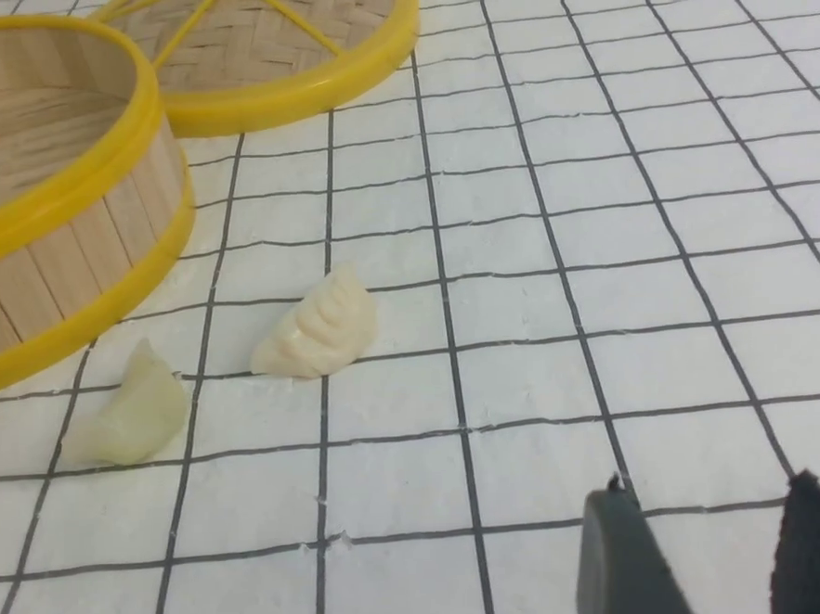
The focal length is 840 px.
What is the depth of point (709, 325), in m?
0.29
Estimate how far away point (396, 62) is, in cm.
47.2
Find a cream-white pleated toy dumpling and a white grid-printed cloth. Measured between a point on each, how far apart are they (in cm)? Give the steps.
Cream-white pleated toy dumpling: pixel (326, 330), depth ~ 30.1 cm
White grid-printed cloth: pixel (631, 193), depth ~ 35.6 cm
Difference across the image ~ 13.9 cm
Depth difference = 35.6 - 30.1 = 5.5 cm
Total distance = sqrt(difference across the image**2 + depth difference**2) = sqrt(13.9**2 + 5.5**2) = 14.9 cm
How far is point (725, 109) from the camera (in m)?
0.39
